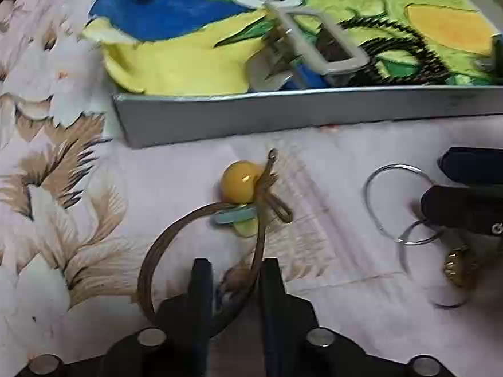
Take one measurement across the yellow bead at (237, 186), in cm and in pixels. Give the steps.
Real size ~ 1.8 cm
Edge pixels: (233, 202), (245, 161)
Apparent size = sqrt((245 - 233)**2 + (202 - 161)**2) = 43 px
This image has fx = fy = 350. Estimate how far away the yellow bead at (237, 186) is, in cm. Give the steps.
Depth = focal length * real size / apparent size = 350 * 1.8 / 43 = 14.7 cm
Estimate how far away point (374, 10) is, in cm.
24.8
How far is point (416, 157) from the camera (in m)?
0.166
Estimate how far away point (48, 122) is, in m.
0.179
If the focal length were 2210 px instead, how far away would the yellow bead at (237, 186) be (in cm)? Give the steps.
Depth = focal length * real size / apparent size = 2210 * 1.8 / 43 = 92.5 cm
